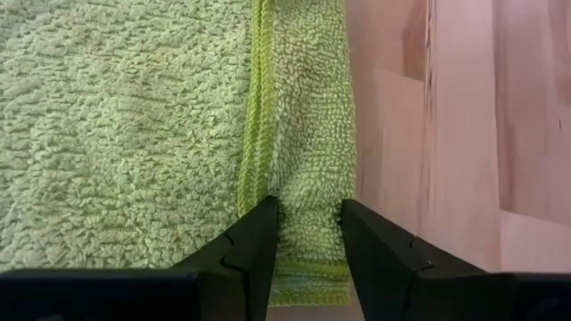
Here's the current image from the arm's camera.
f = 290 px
estimated 3D distance, point [155, 40] to point [367, 250]: 10.9 centimetres
point-to-point distance point [449, 57]–point [35, 69]: 17.8 centimetres
point [326, 204] camera distance: 10.5 centimetres
camera-nearest of point [449, 57] and point [35, 69]: point [35, 69]
point [208, 262] distance from viewpoint: 6.1 centimetres
camera proximity point [155, 40] vs point [367, 250]: point [367, 250]
point [335, 42] depth (from camera): 12.0 centimetres
